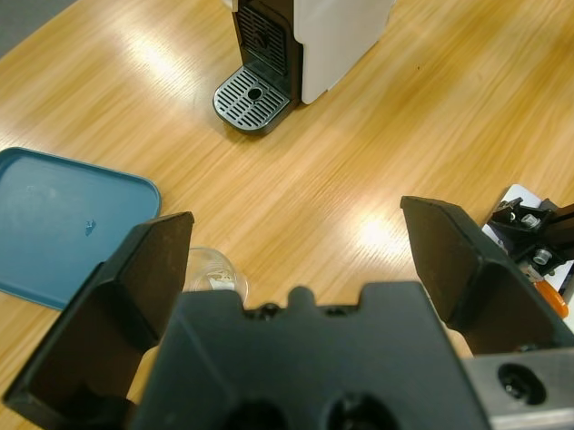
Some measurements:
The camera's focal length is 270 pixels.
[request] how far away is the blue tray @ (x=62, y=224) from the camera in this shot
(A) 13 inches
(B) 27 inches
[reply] (A) 13 inches
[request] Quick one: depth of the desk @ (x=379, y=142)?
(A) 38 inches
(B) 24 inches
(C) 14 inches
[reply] (C) 14 inches
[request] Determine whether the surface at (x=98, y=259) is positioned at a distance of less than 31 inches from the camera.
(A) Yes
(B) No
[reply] (A) Yes
